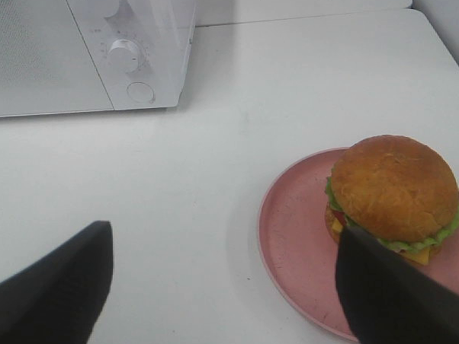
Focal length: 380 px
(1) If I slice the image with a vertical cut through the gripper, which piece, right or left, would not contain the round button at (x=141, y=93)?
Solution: Right
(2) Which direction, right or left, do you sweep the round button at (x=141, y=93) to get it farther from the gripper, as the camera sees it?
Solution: Left
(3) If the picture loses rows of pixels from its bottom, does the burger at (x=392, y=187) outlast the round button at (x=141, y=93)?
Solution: No
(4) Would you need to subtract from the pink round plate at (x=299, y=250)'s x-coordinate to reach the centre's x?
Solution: Yes
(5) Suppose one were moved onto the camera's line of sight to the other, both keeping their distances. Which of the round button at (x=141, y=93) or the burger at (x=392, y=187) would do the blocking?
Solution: The burger
